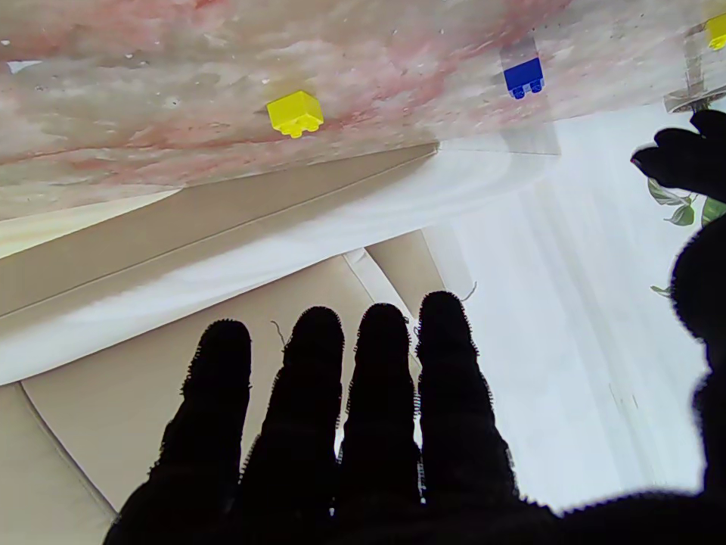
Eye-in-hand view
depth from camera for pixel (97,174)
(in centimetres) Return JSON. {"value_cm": 37.8}
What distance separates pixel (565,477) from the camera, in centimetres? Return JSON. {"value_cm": 63.8}
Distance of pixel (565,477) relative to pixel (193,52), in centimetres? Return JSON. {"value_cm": 73.0}
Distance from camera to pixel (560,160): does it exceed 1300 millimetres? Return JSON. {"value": false}
